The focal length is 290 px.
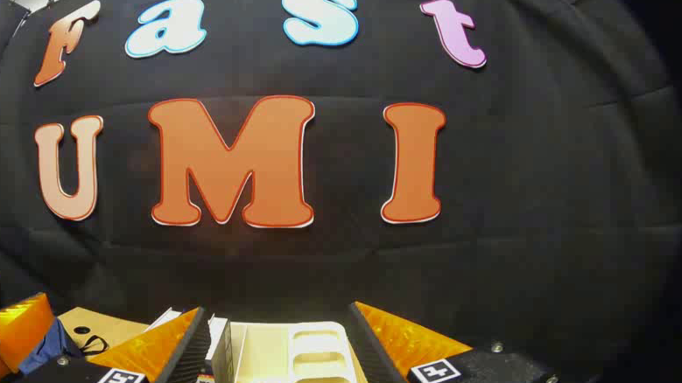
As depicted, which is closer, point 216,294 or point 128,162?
point 128,162

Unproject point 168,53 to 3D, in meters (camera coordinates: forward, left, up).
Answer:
(0.491, 0.381, 0.376)

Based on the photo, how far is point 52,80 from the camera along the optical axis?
40.1 centimetres

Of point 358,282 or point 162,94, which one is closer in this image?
point 162,94

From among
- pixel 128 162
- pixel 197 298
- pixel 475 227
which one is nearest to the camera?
pixel 128 162

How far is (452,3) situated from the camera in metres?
0.619

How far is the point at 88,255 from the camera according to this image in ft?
1.634

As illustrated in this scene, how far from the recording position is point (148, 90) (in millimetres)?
485

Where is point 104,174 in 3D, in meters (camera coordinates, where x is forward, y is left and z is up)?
(0.476, 0.537, 0.044)

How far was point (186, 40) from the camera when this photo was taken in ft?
1.639

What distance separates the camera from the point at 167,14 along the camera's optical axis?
1.615 feet

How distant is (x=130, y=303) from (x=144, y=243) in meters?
0.257

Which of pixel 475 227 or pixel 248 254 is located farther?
pixel 475 227

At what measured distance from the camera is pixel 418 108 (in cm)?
60.3

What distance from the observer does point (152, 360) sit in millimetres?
71

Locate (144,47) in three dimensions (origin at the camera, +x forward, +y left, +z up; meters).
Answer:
(0.478, 0.458, 0.415)

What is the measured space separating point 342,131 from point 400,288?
1.478ft

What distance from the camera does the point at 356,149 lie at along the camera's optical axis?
0.581m

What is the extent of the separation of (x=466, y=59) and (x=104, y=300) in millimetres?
1270

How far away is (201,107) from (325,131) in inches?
10.41

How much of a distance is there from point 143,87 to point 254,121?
296 millimetres

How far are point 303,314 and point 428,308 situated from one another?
1.129 feet

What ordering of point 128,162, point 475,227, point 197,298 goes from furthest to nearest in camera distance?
point 475,227 > point 197,298 > point 128,162
